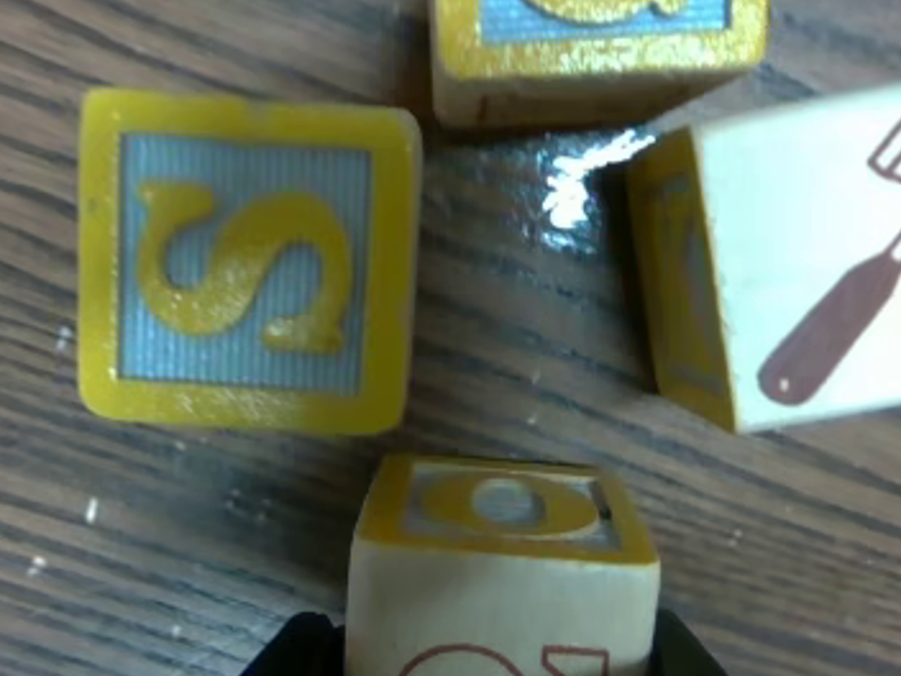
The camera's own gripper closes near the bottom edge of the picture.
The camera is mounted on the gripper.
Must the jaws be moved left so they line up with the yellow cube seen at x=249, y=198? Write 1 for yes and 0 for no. 1
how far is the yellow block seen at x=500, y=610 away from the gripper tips about 0.7 in
